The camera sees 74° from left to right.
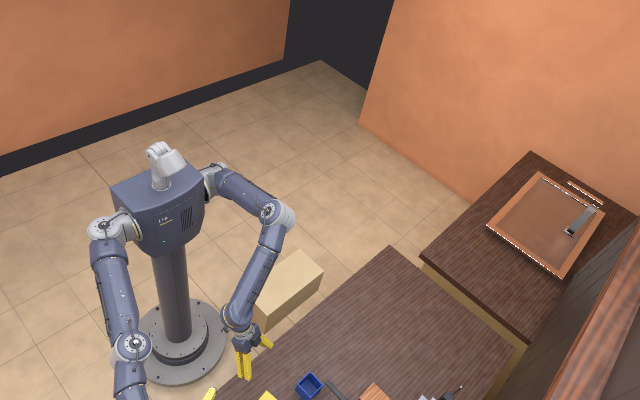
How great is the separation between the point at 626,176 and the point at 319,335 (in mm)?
2452

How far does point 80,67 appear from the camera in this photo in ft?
10.933

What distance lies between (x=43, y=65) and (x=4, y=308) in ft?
5.693

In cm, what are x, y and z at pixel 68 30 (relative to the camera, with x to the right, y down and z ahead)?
(-182.2, -122.8, 310.3)

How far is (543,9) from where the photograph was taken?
9.154 feet

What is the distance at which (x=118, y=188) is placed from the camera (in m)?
1.537

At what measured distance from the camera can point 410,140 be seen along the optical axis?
4025 millimetres

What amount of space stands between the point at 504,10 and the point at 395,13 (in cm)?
90.6

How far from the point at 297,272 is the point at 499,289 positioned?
40.04 inches

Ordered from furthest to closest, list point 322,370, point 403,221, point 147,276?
point 403,221
point 147,276
point 322,370

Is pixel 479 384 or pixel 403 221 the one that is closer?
pixel 479 384

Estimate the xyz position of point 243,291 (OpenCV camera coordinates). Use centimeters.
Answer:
(-24.5, 29.3, 137.1)

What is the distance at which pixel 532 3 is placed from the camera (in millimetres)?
2818

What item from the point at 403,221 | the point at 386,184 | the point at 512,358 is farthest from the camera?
the point at 386,184

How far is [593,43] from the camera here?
2684 millimetres

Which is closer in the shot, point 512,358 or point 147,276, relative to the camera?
point 512,358

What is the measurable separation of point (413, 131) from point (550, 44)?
1352mm

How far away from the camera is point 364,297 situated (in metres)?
1.962

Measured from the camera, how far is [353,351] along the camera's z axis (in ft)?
5.828

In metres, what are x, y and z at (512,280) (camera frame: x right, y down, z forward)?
(0.982, 0.411, 2.185)

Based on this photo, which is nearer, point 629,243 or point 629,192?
point 629,243

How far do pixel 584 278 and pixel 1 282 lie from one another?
3.250 metres

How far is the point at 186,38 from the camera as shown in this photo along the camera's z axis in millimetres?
3876
